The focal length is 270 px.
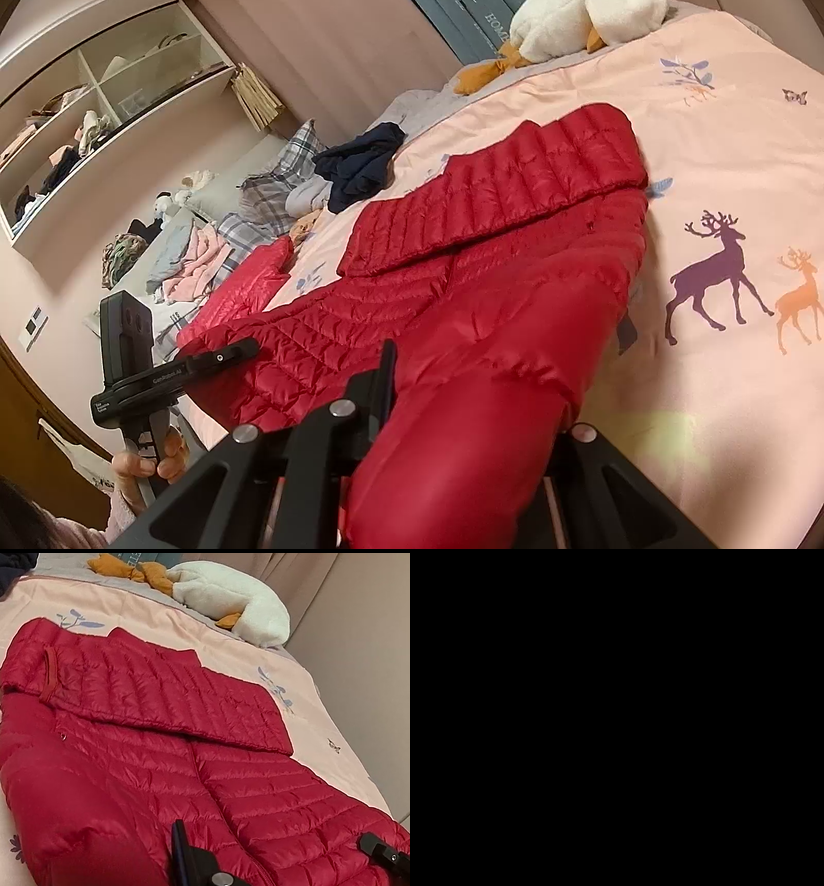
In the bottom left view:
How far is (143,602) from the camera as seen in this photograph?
670 mm

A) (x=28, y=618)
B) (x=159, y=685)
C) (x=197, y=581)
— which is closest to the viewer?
(x=159, y=685)

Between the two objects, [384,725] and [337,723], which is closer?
[384,725]

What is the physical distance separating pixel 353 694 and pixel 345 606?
1.763ft

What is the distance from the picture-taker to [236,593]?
850 millimetres

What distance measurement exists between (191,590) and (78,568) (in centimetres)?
39.3

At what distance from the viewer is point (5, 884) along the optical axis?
0.126 metres

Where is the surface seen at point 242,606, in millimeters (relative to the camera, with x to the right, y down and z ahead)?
(139, -382, 864)

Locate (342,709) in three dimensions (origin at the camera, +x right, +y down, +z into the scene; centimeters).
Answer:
(71.6, -7.7, 128.7)

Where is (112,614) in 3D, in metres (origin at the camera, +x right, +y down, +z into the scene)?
(-0.224, -0.279, 0.641)

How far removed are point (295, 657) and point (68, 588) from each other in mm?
1415

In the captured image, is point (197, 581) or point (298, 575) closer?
point (197, 581)

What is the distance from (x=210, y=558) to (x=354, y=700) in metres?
1.020

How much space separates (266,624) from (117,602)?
499 mm

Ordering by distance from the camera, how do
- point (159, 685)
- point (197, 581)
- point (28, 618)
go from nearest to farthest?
point (159, 685) → point (28, 618) → point (197, 581)

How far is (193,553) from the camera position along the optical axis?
1.258m

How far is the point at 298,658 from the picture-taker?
5.368 feet

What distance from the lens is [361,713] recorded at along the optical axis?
1.182 metres

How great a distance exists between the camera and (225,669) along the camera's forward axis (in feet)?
2.309

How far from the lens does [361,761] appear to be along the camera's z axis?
1.126m

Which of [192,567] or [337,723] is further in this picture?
[337,723]

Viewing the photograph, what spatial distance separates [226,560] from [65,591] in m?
1.037

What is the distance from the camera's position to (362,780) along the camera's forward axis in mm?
652
